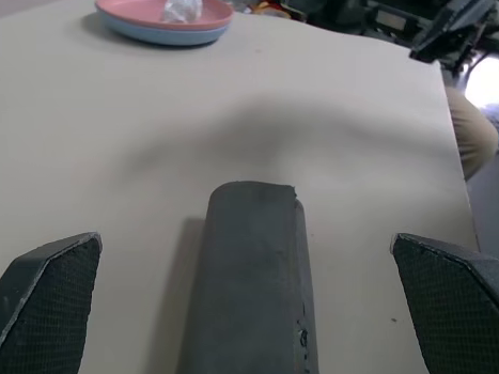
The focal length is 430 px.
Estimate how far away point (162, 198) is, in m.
0.296
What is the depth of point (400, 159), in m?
0.383
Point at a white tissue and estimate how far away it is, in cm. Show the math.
Position in the image: (182, 8)
Edges: (165, 4), (202, 6)
Apparent size = √((202 − 165)² + (6 − 4)²) = 37 px
Actual size ≈ 5.1 cm
Distance = focal length × actual size ÷ apparent size = 430 × 5.1 ÷ 37 = 59.3 cm
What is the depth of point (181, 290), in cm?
23.3
